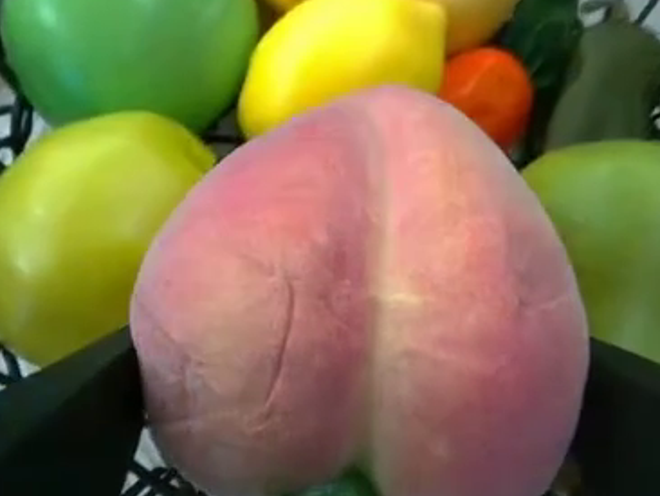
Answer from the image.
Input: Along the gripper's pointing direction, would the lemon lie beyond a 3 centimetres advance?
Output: Yes
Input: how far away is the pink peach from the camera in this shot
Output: Estimated at 8.0 centimetres.
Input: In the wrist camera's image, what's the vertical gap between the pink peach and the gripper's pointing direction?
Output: I'd say 2.1 centimetres up.
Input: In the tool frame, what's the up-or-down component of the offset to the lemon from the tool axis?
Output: Moving 5.2 centimetres up aligns it.
